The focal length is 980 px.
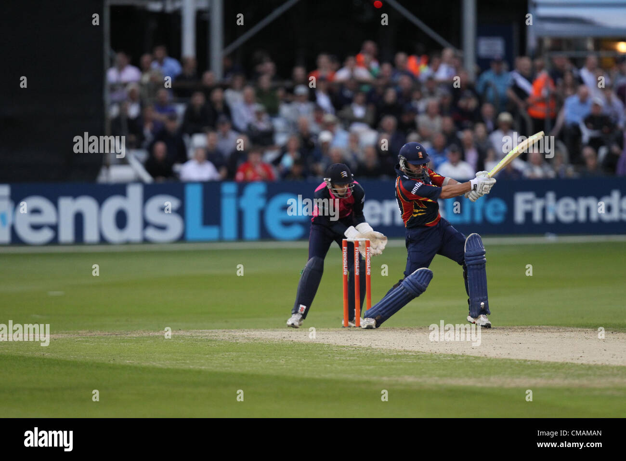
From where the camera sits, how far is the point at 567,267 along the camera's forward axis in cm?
1780

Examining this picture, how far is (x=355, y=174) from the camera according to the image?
73.0 ft

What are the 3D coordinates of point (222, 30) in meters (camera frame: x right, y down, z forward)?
(-2.56, -5.67, 27.66)

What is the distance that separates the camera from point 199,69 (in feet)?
97.2

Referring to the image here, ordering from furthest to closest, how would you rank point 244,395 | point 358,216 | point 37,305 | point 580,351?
point 37,305 > point 358,216 > point 580,351 > point 244,395

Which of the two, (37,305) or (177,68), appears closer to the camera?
(37,305)

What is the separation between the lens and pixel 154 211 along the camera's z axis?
850 inches

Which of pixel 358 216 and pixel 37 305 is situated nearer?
pixel 358 216

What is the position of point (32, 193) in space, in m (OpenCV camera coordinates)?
(-6.09, -0.81, 21.22)

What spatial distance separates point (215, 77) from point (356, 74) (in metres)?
3.71

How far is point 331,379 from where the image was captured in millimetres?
8727

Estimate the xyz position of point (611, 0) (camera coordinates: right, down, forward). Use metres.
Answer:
(8.29, -6.37, 27.06)

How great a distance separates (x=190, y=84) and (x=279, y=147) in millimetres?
2701

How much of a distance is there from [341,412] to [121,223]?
1467 centimetres

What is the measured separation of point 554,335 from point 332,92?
13984 mm

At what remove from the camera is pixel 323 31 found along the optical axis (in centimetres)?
2917

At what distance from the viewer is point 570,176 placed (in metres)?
22.6

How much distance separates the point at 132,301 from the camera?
14688 millimetres

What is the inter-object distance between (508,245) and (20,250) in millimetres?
10534

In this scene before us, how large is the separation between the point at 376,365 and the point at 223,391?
165 cm

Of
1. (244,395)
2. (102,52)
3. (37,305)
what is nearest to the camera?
(244,395)

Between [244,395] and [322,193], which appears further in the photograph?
[322,193]

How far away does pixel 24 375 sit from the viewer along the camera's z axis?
9156 millimetres
